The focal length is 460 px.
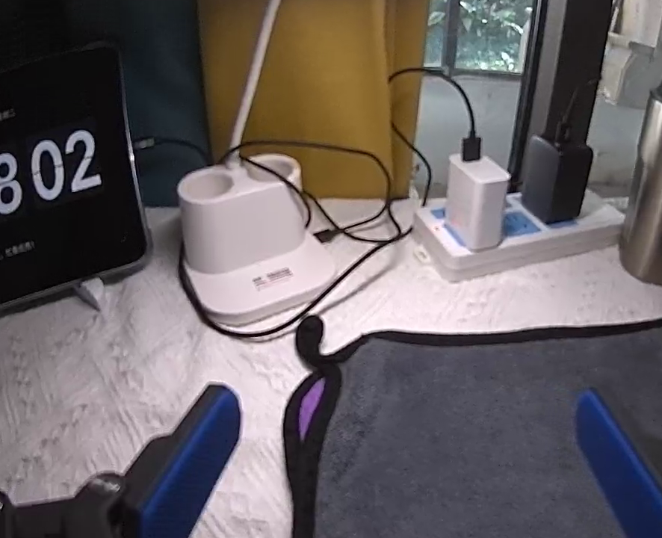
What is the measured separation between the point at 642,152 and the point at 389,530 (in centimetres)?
31.8

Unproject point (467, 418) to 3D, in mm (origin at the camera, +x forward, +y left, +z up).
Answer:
(221, -69, -78)

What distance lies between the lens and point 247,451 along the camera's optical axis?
0.723 feet

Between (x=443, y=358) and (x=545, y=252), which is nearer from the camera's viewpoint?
(x=443, y=358)

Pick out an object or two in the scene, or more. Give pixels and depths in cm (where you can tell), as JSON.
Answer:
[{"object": "power strip", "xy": [520, 227], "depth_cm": 33.9}, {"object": "tablet clock", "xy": [4, 190]}, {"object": "grey towel", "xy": [505, 481], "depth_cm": 18.9}]

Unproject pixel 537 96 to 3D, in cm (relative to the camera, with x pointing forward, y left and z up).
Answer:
(46.6, -23.5, 20.3)

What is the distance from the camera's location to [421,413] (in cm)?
22.5

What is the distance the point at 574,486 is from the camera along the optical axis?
18.1cm

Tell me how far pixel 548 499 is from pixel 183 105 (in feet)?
1.205

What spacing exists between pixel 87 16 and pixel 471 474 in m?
0.403

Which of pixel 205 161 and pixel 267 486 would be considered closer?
pixel 267 486

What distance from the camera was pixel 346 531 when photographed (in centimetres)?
17.5

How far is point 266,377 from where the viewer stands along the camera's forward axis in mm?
261

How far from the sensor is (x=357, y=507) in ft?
0.605

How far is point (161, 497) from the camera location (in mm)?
75

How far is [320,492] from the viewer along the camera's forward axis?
18.9 centimetres

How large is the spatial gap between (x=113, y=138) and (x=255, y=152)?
0.370ft

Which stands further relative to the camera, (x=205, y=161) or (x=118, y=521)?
(x=205, y=161)
